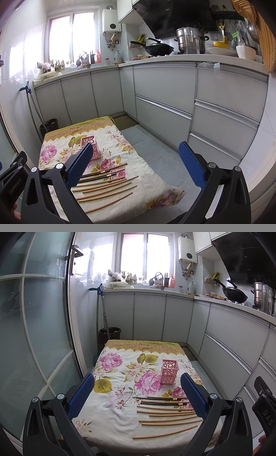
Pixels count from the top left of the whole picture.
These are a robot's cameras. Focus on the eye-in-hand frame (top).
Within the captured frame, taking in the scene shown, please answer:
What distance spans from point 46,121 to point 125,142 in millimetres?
1141

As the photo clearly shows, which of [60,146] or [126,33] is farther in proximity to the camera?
[126,33]

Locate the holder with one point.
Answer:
(93,146)

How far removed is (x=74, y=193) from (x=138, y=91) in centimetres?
104.7

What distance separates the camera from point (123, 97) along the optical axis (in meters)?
1.541

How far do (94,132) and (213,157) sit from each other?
0.830m

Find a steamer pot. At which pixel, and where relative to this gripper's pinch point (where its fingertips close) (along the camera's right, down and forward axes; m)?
(191, 40), offset (0.372, -0.530, 0.384)

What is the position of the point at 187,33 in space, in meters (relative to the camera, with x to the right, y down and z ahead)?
(0.350, -0.551, 0.514)

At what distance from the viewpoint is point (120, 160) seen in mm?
467

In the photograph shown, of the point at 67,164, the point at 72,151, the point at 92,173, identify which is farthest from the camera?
the point at 72,151

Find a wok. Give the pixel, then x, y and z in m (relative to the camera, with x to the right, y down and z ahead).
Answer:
(155, 47), at (0.199, -0.686, 0.927)

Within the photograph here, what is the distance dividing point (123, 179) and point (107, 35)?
2107 mm

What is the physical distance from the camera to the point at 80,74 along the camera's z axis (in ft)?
3.743

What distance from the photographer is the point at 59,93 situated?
106.2cm

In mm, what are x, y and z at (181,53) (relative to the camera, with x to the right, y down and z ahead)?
(386, -511, 734)

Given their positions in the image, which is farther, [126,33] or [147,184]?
[126,33]

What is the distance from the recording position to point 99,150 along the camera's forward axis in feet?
1.772

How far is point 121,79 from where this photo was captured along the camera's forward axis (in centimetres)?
141.5

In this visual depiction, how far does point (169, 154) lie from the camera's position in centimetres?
86.2

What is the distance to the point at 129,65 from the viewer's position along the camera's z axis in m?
1.070
